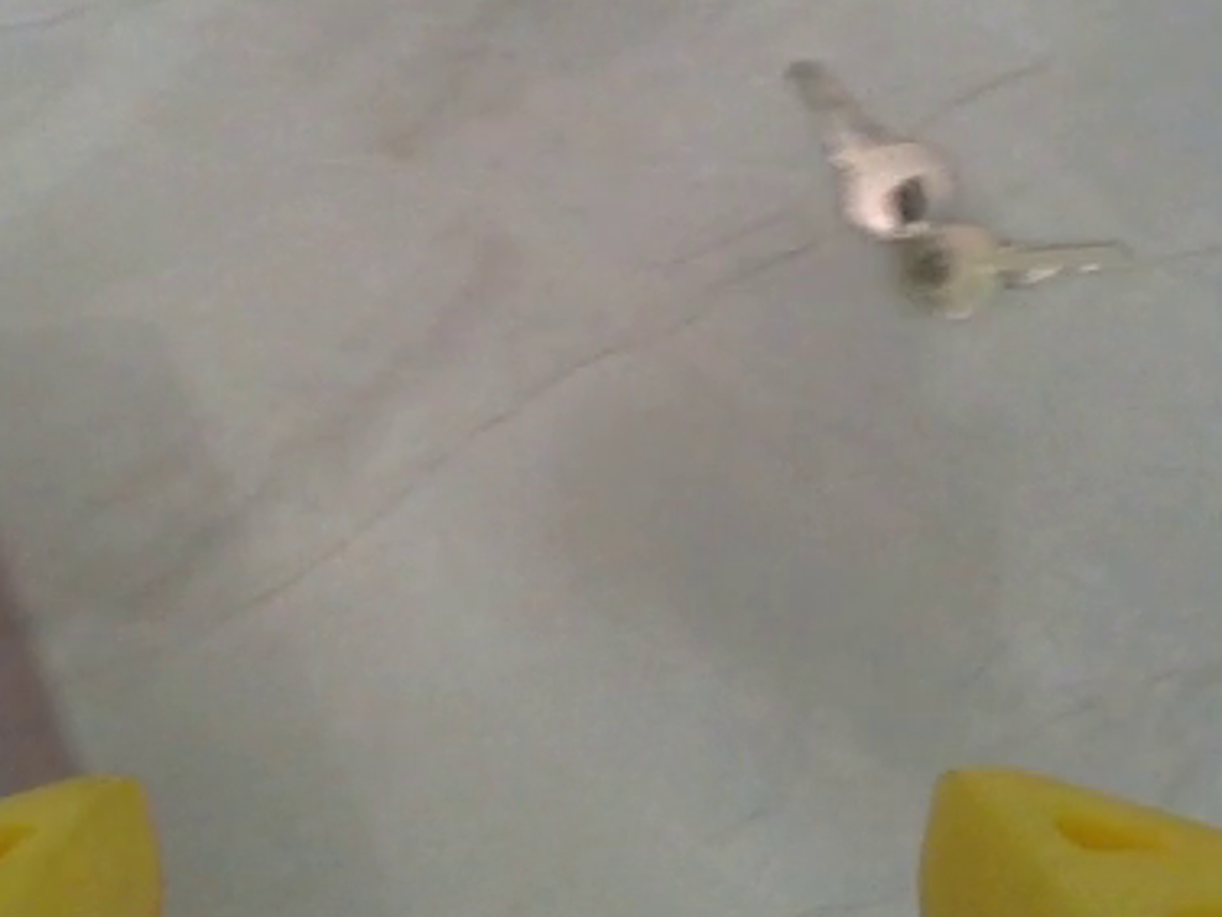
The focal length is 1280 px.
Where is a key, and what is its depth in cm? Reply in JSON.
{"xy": [960, 265], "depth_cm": 18.2}
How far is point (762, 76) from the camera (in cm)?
18.7
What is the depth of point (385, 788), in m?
0.207
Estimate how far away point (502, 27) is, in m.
0.195
